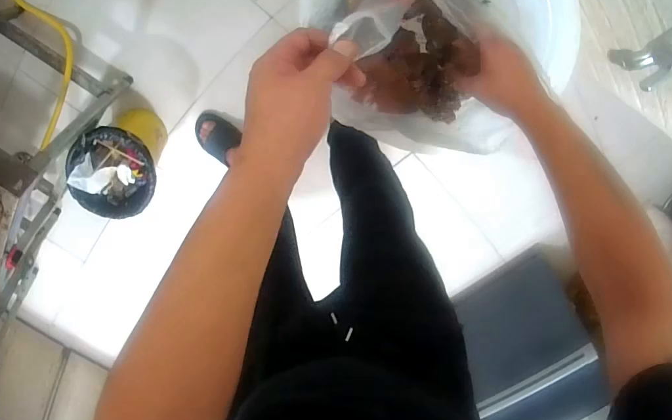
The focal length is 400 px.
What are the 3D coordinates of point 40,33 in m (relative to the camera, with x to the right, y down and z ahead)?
(-0.868, -0.587, 0.889)

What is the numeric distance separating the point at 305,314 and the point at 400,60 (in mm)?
398

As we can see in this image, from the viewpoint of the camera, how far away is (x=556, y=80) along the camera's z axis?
2.162 ft

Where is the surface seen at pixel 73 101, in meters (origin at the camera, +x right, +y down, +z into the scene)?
(-0.908, -0.427, 1.165)

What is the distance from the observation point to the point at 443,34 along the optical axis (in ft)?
1.716

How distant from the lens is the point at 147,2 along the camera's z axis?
38.46 inches

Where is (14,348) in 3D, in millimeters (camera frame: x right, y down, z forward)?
(-1826, 684, 1630)

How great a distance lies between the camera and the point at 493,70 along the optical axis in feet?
1.508

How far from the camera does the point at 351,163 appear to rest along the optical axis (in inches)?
33.82

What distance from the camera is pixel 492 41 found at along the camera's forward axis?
18.06 inches

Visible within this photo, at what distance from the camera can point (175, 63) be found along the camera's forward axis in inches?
43.42

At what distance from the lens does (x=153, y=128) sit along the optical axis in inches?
47.52

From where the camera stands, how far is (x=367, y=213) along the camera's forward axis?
0.761 meters

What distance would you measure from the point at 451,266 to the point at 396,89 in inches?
51.20
